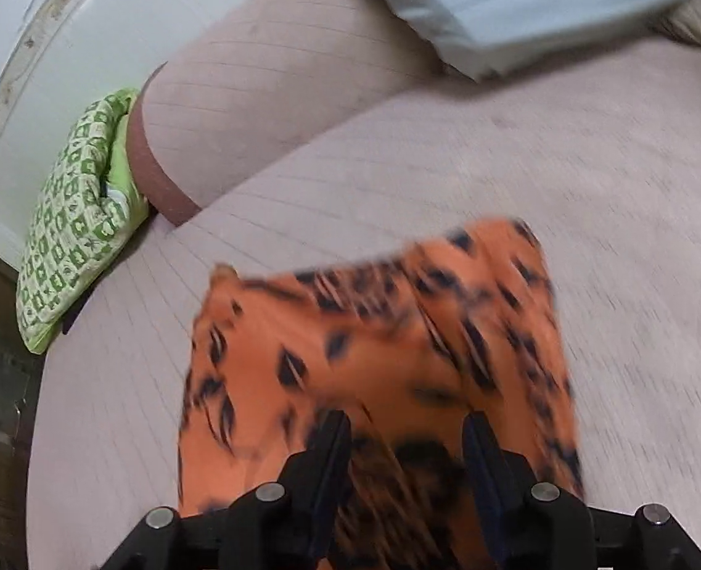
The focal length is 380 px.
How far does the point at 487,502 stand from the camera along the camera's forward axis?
7.0 cm

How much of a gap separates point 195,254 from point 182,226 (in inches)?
5.38

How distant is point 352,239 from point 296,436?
0.17 meters

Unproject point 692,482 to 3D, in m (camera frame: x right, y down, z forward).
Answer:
(0.149, 0.085, 0.099)

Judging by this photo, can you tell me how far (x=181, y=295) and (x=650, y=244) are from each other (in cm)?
45.0

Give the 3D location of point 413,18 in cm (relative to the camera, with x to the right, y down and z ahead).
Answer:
(4.8, -25.1, 28.9)

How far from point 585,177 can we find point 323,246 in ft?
0.69

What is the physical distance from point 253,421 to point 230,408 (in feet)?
0.06

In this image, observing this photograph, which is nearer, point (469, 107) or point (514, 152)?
point (514, 152)

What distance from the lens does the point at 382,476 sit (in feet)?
0.45

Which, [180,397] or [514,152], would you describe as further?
[180,397]

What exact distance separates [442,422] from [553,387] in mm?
48

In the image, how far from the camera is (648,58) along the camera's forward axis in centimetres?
23.2

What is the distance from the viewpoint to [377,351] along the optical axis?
17.5cm

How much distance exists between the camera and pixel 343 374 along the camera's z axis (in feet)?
0.58

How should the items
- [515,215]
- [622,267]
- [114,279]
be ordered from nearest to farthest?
[622,267] → [515,215] → [114,279]

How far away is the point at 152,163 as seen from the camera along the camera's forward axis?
515mm

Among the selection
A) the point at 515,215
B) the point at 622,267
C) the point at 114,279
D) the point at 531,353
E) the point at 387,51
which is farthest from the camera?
the point at 114,279

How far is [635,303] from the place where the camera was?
15.7 cm

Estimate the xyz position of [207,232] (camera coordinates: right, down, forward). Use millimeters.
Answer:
(-189, -70, 474)

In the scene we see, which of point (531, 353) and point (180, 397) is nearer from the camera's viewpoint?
point (531, 353)

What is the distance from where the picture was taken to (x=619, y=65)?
24.7 centimetres

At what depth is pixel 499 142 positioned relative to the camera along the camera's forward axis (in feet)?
0.89
